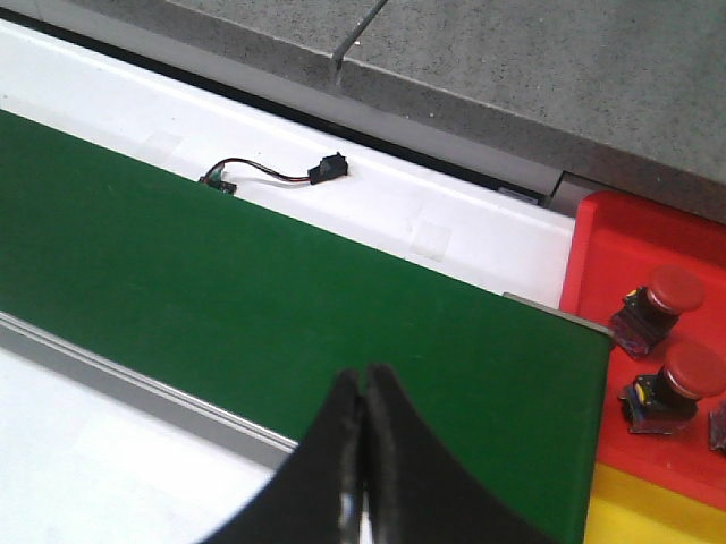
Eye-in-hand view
Operator: Need to know: does aligning with the green conveyor belt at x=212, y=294 require a leftward move of the jaws?
Robot: yep
Operator: Would the gripper still be short of the green conveyor belt after advancing 10 cm in the direction it points?
Robot: yep
Operator: left shift needed to align gripper with the red button at x=694, y=368?
Robot: nope
Operator: how far do the fingers have to go forward to get to the red button at x=694, y=368
Measure in cm. Digits only.
Robot: 21.0
